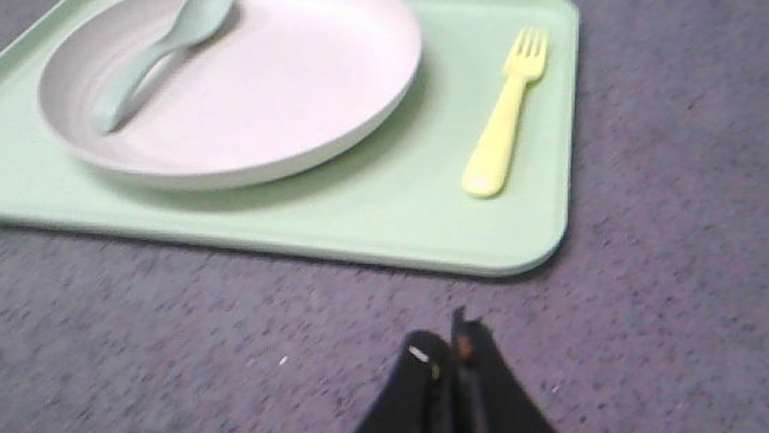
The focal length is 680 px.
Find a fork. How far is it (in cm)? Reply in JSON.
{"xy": [487, 167], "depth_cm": 37.0}
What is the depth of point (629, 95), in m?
0.428
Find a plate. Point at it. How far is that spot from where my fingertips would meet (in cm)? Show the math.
Where the fingertips would meet: pixel (453, 381), depth ≈ 11.7 cm
Plate: pixel (311, 64), depth ≈ 45.5 cm
Ahead = object depth − fingertip depth = 45.5 − 11.7 = 33.8 cm
Right of the fingertips ≈ -8.5 cm
Down from the fingertips ≈ -11.8 cm
Straight-line distance = √(ahead² + right² + down²) = √(33.8² + (-8.5)² + (-11.8)²) = 36.8 cm
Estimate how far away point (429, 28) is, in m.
0.490
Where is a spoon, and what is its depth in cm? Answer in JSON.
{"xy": [207, 9], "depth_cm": 48.1}
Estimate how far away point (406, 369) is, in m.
0.096
